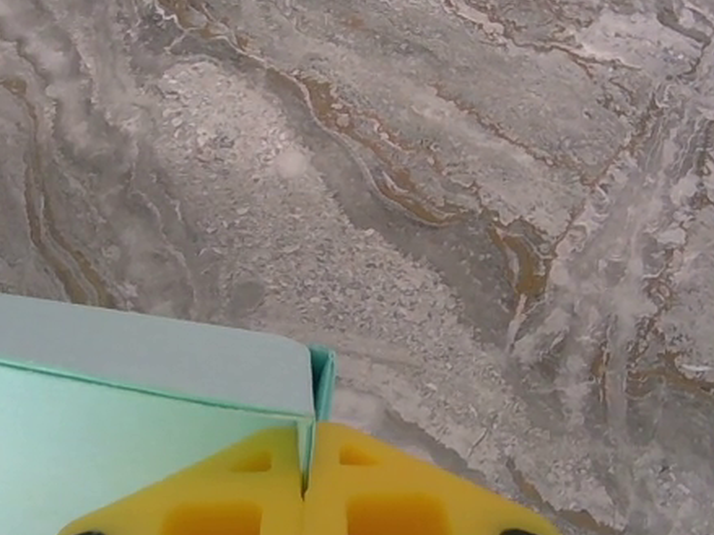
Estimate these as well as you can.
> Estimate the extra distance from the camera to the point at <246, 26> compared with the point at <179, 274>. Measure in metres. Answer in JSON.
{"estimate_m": 0.040}
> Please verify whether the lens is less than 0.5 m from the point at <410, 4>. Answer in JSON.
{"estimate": true}
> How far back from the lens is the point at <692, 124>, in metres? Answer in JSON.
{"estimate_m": 0.273}
